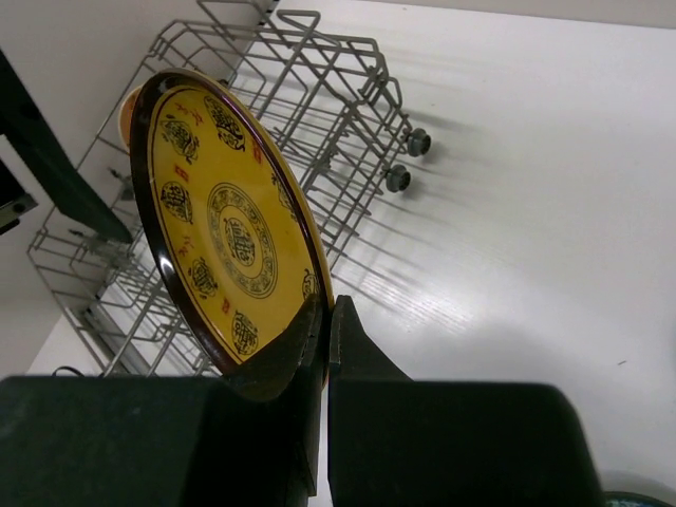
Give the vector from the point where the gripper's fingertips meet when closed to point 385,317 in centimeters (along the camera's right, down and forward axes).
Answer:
(5.1, 6.1, 34.9)

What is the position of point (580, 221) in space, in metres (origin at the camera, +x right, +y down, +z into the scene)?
(0.243, -0.031, 0.430)

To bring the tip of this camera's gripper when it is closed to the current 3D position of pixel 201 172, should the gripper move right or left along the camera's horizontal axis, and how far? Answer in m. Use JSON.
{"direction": "left", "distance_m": 0.063}

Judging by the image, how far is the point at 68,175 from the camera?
207mm

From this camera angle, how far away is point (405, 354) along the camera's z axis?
0.473 meters

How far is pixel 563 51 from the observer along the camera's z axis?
49.6 centimetres

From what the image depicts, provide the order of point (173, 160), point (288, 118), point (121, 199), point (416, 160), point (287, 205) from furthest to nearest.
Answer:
point (121, 199) → point (288, 118) → point (416, 160) → point (173, 160) → point (287, 205)

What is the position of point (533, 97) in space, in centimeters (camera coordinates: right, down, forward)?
(22.5, -18.4, 49.6)

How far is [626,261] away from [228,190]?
1.283ft

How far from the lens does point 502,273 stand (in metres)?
0.451

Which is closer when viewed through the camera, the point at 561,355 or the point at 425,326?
the point at 561,355

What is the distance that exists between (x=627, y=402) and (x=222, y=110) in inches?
16.16

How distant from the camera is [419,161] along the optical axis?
54.2cm

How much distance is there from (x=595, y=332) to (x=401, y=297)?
0.202 m

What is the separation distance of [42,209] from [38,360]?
307mm

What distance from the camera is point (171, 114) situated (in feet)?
0.587

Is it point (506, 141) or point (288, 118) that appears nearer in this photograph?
point (506, 141)

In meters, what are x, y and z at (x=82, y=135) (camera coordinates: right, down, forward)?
(-0.439, -0.191, 0.681)

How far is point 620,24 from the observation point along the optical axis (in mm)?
473

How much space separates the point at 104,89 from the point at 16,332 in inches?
18.35

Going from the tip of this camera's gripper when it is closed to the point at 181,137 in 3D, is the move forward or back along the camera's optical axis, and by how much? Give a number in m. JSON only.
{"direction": "forward", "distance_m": 0.038}

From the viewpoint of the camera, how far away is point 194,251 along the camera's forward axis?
222 millimetres

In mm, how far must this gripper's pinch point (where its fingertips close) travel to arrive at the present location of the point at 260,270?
50

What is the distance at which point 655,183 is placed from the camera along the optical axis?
409 millimetres

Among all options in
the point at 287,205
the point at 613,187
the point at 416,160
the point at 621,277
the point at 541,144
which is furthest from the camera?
the point at 416,160

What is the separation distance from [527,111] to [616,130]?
3.85 inches

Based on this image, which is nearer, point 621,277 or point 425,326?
point 621,277
